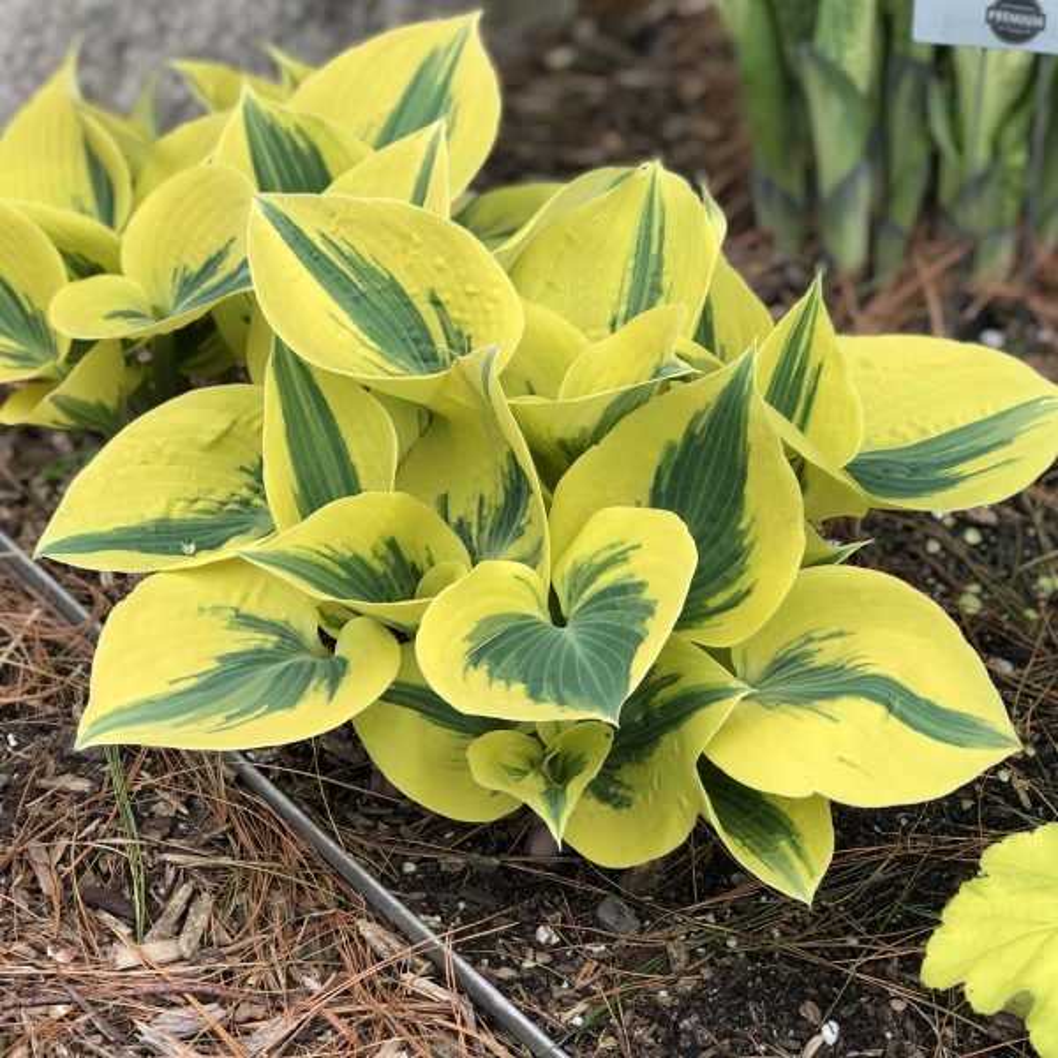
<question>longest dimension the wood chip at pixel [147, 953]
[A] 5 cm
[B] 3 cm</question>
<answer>[B]</answer>
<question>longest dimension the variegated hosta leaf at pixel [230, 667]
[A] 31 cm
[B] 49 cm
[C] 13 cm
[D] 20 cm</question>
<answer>[C]</answer>
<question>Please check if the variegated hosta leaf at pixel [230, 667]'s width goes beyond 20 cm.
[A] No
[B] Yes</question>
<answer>[A]</answer>
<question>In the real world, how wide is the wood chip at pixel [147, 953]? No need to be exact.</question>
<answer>1 cm.</answer>
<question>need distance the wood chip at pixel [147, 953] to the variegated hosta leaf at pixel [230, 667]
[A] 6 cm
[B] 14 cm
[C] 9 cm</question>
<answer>[B]</answer>
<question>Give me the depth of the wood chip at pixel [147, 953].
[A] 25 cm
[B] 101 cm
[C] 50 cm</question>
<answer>[B]</answer>
